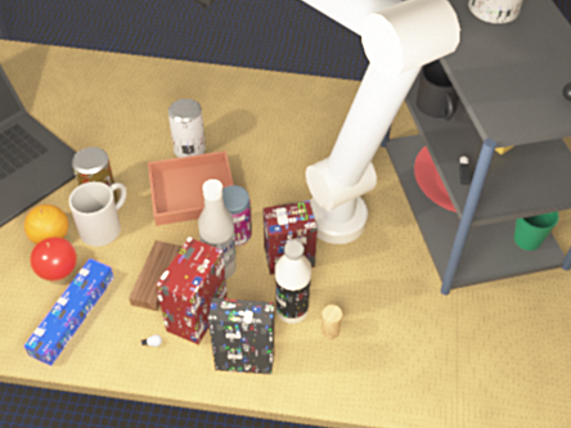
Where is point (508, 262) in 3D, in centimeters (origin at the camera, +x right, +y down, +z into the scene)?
(42.0, 9.2, 139.8)

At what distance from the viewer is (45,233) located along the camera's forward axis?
138.7cm

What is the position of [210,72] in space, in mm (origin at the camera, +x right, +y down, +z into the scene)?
(-176, -331, 1740)

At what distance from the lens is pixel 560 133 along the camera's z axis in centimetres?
108.1

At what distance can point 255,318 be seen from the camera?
115.3 centimetres

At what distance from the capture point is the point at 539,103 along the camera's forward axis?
1114mm

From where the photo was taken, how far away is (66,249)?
1353 millimetres

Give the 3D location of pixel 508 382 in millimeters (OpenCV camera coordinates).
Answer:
(376, 283, 1269)

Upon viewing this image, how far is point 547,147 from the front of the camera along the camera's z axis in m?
1.320

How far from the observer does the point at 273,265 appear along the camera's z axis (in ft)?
4.511

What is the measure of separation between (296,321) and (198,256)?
0.222m

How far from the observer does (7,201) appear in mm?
1487

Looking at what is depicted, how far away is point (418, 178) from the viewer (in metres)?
1.497
